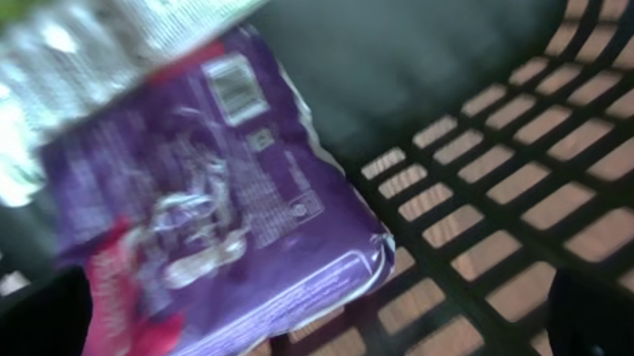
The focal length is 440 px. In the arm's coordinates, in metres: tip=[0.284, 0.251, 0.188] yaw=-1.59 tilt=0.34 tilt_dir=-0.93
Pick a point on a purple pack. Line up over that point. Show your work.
Purple pack: pixel (222, 234)
Going straight down, the gripper lands at: (251, 170)
Offset right in the image ≈ -0.014 m
Offset up in the image ≈ -0.020 m
Image right, in the arm's axes = (cos(yaw), sin(yaw)) = (cos(-1.59), sin(-1.59)) = (-0.019, -1.000)
Image up, in the arm's axes = (-sin(yaw), cos(yaw)) = (1.000, -0.019)
Move = offset right * image right + offset up * image up = -0.014 * (-0.019, -1.000) + (-0.020) * (1.000, -0.019) = (-0.020, 0.014) m
Target = tip + move = (0.284, 0.251) + (-0.020, 0.014) = (0.264, 0.265) m
Length of the move = sqrt((-0.020)^2 + 0.014^2) = 0.024 m
Lined up to begin with (within 0.02 m)? 0.024 >= 0.02, so no
